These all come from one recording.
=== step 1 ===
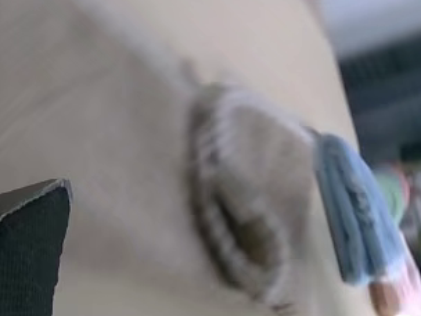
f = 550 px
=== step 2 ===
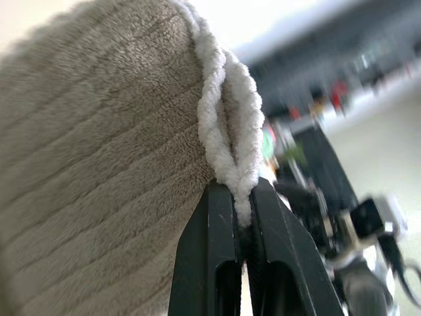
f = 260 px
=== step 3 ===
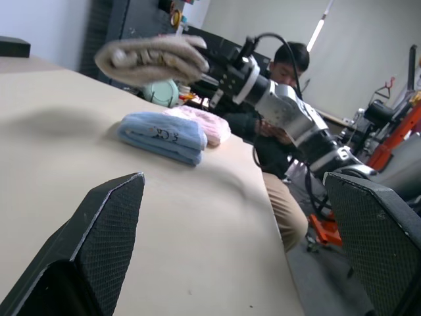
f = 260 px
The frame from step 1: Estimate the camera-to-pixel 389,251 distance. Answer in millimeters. 580
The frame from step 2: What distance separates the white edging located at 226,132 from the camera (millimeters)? 89
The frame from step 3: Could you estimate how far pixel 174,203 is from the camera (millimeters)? 340
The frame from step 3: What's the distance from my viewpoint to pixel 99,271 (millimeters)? 65
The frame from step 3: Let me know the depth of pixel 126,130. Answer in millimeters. 455
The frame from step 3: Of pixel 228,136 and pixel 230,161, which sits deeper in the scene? pixel 228,136
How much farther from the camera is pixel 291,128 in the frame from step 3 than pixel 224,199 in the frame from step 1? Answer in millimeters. 157
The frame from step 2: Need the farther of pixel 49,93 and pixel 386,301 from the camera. pixel 386,301
